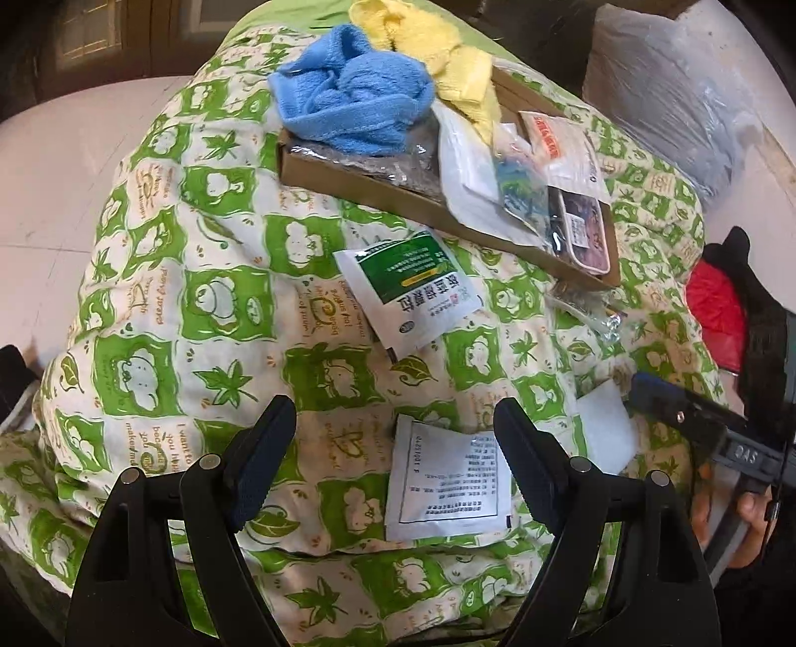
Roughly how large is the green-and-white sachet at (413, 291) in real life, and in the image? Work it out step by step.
Physical size ~ 6.2 cm
Edges: (384, 241), (439, 335)
Size in pixels = sqrt((439 - 384)**2 + (335 - 241)**2) = 109 px
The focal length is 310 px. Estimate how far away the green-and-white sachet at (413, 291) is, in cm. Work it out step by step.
Depth = focal length * physical size / size in pixels = 310 * 6.2 / 109 = 17.6 cm
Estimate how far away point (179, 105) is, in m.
0.14
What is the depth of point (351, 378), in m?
0.14
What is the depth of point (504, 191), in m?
0.17
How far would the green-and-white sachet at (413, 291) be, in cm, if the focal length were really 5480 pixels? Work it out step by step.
Depth = focal length * physical size / size in pixels = 5480 * 6.2 / 109 = 311.7 cm
